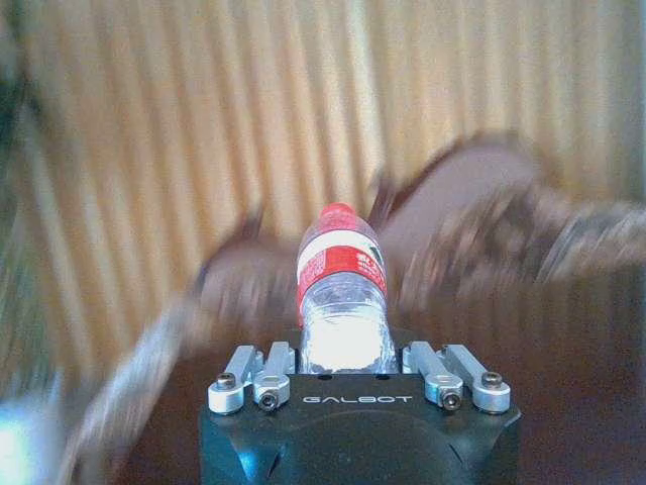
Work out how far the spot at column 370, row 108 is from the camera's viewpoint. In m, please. About 1.680 m.
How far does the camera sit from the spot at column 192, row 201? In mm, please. Its depth is about 1804 mm.
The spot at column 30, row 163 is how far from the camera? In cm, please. I'd say 176.9 cm.
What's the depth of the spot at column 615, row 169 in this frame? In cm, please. Close to 173.2 cm.
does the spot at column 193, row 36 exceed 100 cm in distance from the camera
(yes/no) Yes
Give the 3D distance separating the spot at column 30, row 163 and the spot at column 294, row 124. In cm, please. I get 119.9 cm.
